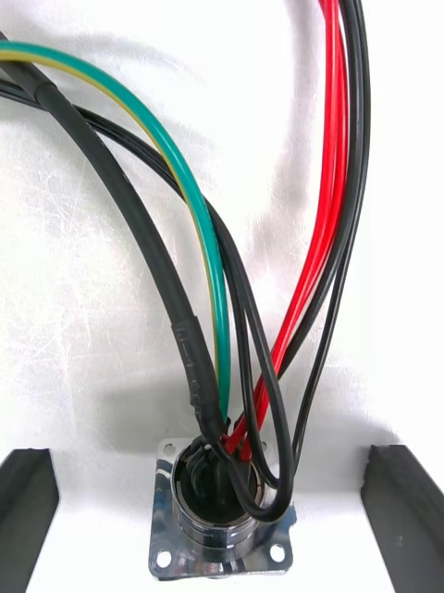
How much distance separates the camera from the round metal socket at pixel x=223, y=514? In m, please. around 0.087 meters
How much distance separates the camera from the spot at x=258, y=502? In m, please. around 0.091 meters
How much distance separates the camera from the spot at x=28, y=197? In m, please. around 0.102 meters
